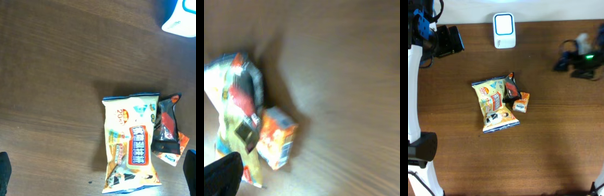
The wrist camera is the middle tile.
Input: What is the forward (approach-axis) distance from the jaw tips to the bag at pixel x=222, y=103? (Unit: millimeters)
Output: 163 mm.
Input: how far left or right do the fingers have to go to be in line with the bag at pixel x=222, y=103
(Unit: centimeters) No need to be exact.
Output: 16 cm left.
